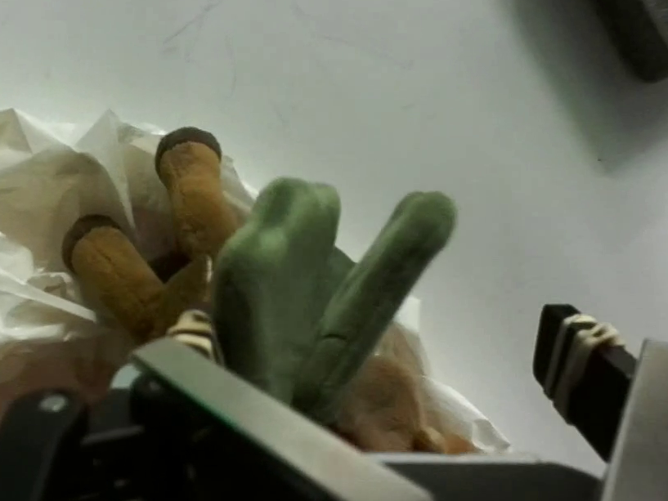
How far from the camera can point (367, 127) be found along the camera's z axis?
0.33 m

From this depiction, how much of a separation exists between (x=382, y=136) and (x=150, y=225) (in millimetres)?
134

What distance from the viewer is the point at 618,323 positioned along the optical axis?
358 millimetres

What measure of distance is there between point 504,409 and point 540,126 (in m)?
0.16

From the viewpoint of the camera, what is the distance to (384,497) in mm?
74

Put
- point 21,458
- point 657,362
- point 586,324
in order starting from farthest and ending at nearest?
point 586,324
point 657,362
point 21,458

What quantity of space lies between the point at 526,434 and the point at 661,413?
0.868 feet

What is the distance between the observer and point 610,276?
35.6 centimetres

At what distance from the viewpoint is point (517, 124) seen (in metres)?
0.34

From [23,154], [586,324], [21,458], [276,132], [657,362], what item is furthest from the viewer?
[276,132]

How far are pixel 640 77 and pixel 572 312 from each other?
24.2cm

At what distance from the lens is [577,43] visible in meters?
0.34

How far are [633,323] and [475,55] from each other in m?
0.17

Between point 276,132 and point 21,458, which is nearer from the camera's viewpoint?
point 21,458

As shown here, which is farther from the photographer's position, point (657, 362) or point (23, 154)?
point (23, 154)

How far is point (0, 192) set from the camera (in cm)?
26.5

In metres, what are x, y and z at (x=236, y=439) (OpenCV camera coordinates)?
(-0.014, 0.028, 0.088)

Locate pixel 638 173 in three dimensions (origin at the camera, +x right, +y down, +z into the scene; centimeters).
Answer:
(16.7, -4.3, 35.5)

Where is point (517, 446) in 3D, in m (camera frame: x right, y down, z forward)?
(0.101, 0.109, 0.351)

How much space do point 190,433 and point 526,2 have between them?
0.32 metres

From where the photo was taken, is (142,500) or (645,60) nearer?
(142,500)

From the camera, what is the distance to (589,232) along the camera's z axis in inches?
13.87

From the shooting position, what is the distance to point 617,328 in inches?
14.09
